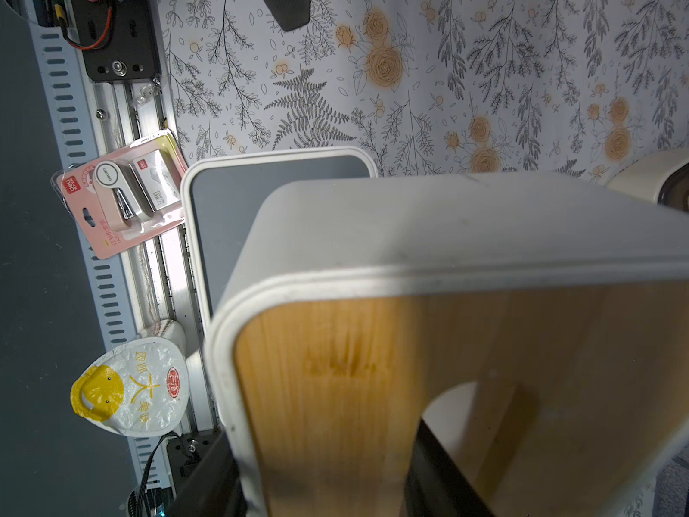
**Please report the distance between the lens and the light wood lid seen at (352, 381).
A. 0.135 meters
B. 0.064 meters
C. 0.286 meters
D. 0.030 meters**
B

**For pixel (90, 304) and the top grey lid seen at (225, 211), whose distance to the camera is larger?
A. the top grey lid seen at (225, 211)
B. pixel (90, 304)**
B

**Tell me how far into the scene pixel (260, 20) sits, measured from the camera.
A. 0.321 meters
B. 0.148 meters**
A

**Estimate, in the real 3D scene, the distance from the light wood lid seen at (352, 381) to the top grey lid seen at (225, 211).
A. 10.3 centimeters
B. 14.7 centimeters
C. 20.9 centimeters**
B

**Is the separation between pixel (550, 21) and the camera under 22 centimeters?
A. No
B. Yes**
A

